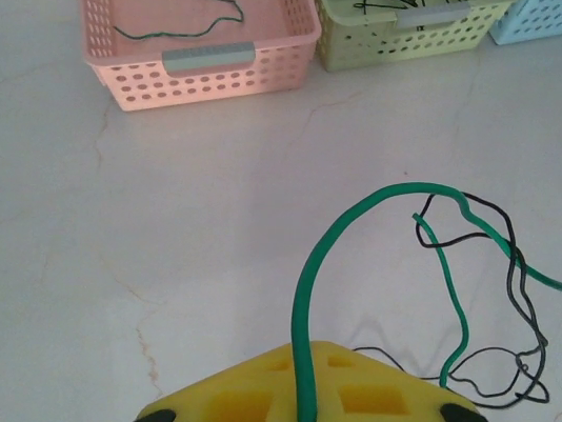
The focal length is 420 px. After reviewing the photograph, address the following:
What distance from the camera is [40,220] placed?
1.256ft

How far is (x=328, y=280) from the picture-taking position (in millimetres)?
370

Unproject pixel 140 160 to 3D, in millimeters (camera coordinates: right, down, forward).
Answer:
(-136, -49, 409)

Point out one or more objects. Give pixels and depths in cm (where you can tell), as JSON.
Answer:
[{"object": "black strand", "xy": [513, 273]}, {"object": "table", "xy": [69, 273], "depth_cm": 36.5}, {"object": "green cable", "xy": [309, 272]}]

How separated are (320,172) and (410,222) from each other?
0.331ft

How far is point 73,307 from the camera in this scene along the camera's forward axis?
35.4cm

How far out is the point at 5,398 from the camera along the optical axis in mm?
327

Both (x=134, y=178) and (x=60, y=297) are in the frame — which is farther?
(x=134, y=178)

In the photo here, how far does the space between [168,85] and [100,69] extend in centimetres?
6.1

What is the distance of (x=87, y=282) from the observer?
0.362 m

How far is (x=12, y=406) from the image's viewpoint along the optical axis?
32.5 cm

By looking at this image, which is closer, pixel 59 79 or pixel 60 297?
pixel 60 297

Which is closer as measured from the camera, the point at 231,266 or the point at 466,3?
the point at 231,266

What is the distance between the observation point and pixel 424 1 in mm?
502

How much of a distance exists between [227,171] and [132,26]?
210mm

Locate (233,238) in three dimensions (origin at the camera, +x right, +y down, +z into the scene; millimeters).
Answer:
(-43, 25, 382)

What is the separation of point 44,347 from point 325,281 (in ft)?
0.778

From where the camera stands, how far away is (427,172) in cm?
41.6
